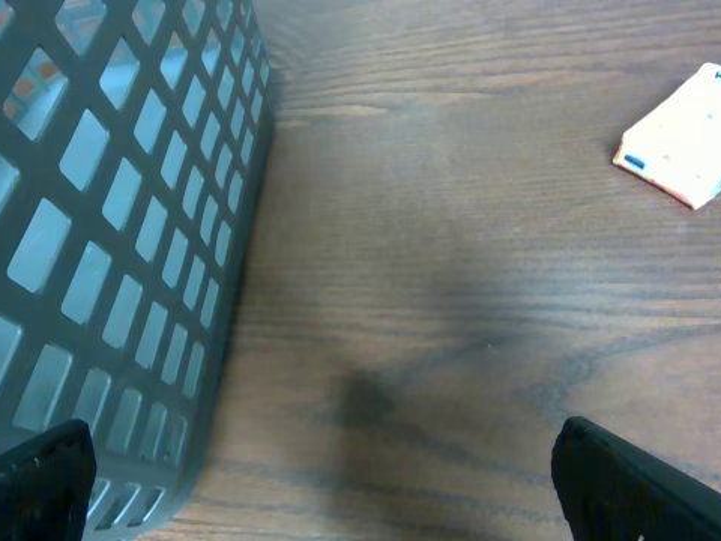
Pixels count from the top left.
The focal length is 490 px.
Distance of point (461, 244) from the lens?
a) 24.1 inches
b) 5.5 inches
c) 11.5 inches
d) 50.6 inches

c

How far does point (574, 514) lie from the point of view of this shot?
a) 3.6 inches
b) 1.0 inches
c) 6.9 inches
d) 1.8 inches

a

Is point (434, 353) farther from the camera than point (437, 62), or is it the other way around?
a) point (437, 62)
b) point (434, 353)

a

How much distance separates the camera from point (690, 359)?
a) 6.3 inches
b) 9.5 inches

b

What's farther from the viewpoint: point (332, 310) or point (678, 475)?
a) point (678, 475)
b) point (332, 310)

b

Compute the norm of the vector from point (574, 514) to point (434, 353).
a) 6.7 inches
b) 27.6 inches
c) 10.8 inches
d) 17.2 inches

a

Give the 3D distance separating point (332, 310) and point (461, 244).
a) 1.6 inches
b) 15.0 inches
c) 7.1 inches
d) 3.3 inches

d

